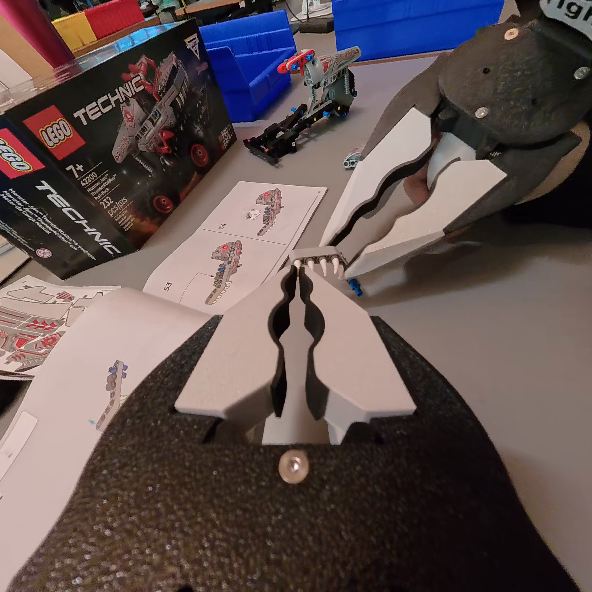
Is point [564, 575] at a shallower depth than the sticker sheet located at [25, 326]? Answer yes or no.
Answer: Yes
Is the grey table located at [480, 352] at a shallower depth than point [215, 54]? Answer yes or no.
Answer: Yes
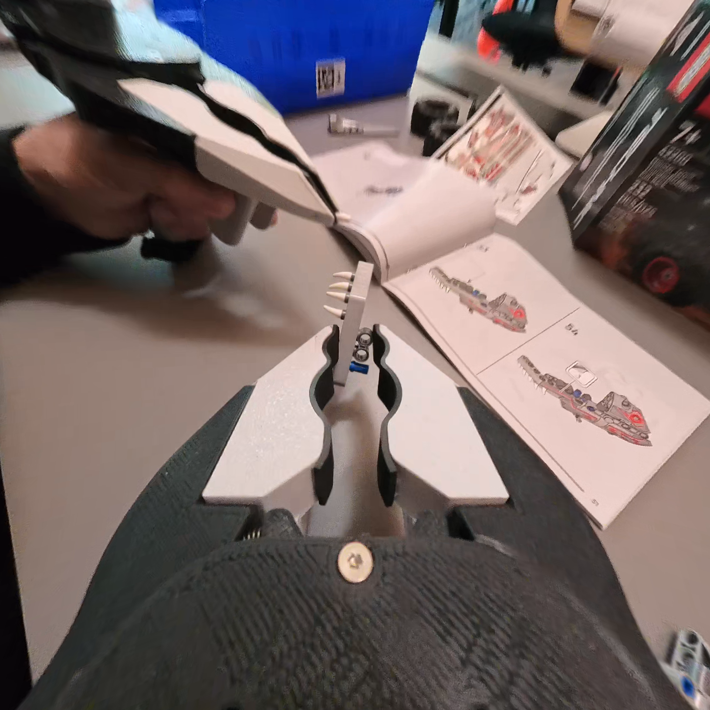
Is point [283, 463] at a shallower depth than the grey toothed beam located at [355, 307]? Answer yes or no.
Answer: Yes
Is point [144, 625] at a shallower depth than point [223, 465]? Answer yes or no.
Answer: Yes
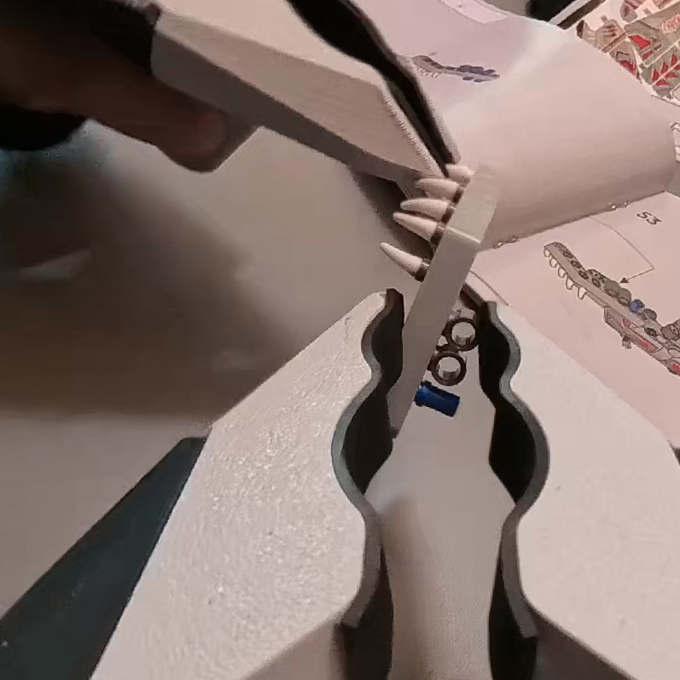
Is point [248, 308] at a shallower depth than the grey Lego beam located at [450, 260]? Answer yes or no.
Answer: No
Is point [215, 337] at a shallower depth than point [498, 315]? Answer yes or no.
Answer: No
